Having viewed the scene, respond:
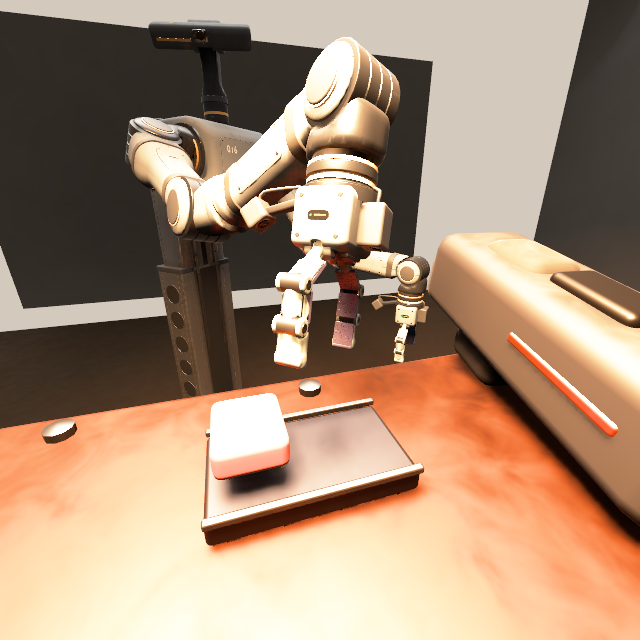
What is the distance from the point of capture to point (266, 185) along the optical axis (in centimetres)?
35.3

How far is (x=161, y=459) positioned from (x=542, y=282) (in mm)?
417

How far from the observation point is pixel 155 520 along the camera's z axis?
261 millimetres

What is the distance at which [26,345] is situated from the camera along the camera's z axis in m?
2.647

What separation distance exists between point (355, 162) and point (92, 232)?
161.84 inches

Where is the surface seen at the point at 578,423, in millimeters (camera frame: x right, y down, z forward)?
(204, 82, 254)

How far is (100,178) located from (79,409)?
8.515 ft

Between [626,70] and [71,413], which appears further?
[626,70]

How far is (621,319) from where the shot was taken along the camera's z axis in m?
0.255

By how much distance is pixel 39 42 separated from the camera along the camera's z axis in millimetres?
2837

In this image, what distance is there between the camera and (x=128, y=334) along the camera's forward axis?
111.83 inches

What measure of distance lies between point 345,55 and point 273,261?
3.952m

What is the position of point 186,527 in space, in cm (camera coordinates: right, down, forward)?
(-10.6, 16.5, 25.6)

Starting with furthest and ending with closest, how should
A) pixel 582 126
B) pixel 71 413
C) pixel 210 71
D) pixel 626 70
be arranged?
pixel 582 126 → pixel 626 70 → pixel 71 413 → pixel 210 71

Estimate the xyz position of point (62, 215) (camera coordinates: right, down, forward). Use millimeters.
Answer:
(-2659, -1079, 3316)

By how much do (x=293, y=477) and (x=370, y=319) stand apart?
9.559 ft

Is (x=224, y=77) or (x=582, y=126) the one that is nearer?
(x=582, y=126)

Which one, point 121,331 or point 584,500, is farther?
point 121,331

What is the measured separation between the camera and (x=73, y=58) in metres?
2.934

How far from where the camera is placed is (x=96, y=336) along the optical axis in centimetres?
280.5

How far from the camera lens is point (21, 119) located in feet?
9.766

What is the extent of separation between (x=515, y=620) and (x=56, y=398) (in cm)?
247.5

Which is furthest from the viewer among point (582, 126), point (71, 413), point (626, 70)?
point (582, 126)
